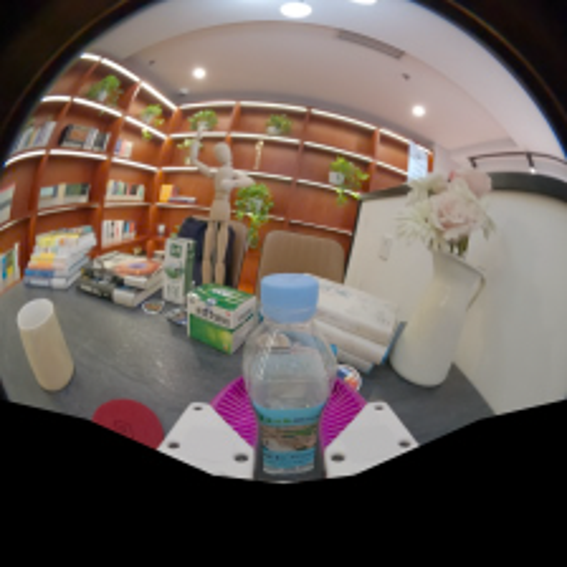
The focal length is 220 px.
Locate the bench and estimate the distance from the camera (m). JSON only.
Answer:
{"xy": [140, 375], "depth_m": 0.219}

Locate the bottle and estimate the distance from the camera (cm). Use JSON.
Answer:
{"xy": [287, 380], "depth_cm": 9.1}

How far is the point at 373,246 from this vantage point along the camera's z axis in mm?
958

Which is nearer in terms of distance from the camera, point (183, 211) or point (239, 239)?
point (239, 239)

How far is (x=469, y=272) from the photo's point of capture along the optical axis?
0.233m

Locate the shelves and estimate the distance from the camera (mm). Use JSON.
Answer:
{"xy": [153, 158], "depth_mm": 1987}

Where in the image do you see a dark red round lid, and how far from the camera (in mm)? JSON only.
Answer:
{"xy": [127, 418], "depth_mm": 148}

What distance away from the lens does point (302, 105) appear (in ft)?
5.872

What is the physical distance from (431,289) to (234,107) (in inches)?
99.62

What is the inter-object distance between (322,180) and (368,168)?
0.542m

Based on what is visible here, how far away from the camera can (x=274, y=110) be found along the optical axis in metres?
1.875

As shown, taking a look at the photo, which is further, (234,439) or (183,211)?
(183,211)

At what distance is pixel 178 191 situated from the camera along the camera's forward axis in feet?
7.221

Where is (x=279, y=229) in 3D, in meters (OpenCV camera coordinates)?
(-0.054, -0.549, 2.239)

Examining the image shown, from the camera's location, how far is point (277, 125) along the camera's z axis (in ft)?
6.075

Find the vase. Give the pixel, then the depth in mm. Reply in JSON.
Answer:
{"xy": [434, 325], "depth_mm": 273}

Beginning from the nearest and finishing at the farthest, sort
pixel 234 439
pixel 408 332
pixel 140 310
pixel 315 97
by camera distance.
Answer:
pixel 234 439 < pixel 408 332 < pixel 140 310 < pixel 315 97

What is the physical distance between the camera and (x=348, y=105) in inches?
66.31

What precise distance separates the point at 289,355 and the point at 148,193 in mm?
2836

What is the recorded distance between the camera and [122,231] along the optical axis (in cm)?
183.0

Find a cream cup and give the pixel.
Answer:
(44, 345)

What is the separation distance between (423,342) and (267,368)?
29.7 cm

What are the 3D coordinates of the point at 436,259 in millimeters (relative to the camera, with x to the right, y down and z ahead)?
(230, -35, 277)
